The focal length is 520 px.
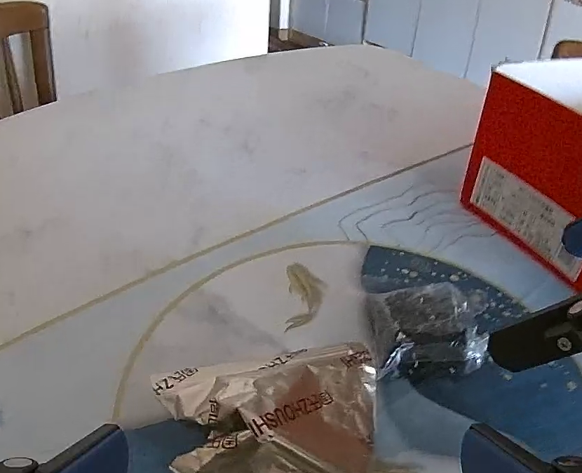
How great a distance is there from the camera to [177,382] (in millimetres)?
188

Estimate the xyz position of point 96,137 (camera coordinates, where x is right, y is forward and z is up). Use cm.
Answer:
(-15.8, 40.5, 8.4)

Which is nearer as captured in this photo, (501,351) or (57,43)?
(501,351)

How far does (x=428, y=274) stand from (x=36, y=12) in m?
0.900

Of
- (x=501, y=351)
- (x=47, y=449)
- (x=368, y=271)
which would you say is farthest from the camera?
(x=368, y=271)

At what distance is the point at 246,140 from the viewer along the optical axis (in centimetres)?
40.6

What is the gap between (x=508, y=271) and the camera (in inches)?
11.90

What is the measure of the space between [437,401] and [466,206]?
0.555 feet

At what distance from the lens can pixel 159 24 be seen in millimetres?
1087

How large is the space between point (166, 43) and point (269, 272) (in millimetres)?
994

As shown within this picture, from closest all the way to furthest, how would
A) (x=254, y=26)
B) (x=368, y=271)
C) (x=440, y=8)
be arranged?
(x=368, y=271) < (x=254, y=26) < (x=440, y=8)

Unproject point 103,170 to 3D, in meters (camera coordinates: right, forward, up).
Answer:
(-0.136, 0.364, 0.051)

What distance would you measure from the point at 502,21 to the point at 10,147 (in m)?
1.979

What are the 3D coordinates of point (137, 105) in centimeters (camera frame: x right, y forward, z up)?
(-13.8, 45.4, 12.1)

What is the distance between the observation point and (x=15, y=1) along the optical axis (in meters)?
0.849

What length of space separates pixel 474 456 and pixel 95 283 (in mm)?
219

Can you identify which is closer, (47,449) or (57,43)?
(47,449)

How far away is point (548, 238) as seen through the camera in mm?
300

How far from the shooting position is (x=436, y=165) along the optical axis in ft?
1.308

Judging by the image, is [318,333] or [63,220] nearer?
[318,333]

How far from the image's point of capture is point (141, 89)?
0.485 metres

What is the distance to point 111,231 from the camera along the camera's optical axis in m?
0.309

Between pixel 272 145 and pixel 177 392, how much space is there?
256 mm
